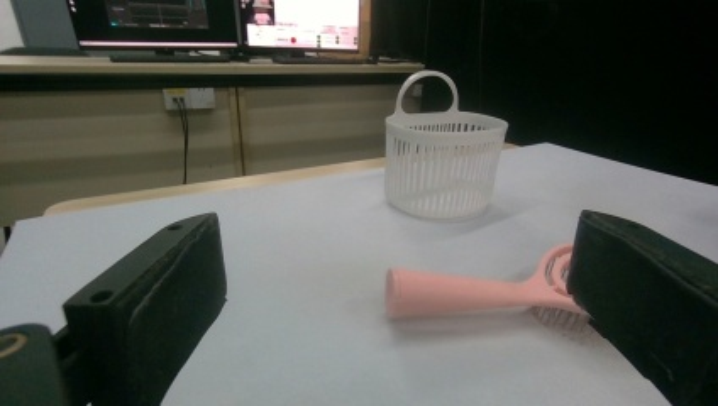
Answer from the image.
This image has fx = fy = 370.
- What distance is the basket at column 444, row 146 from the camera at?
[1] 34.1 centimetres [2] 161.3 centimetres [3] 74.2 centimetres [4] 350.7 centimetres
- [1]
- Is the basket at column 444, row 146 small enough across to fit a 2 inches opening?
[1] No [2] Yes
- [1]
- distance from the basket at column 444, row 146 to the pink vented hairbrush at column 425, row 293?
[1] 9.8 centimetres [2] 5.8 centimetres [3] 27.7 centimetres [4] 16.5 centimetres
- [4]
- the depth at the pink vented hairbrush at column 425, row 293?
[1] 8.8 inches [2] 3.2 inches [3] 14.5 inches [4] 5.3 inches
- [1]
